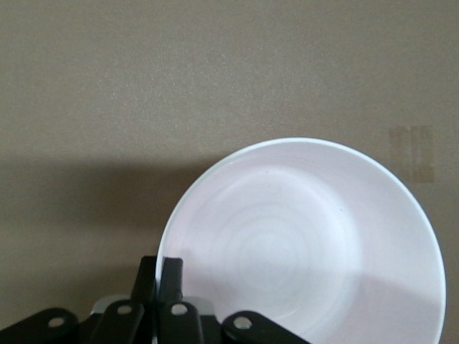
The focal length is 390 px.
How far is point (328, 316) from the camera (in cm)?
18.8
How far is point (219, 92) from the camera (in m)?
0.186
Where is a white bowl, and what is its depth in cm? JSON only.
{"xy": [297, 232], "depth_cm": 19.0}
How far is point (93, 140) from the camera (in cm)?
18.5
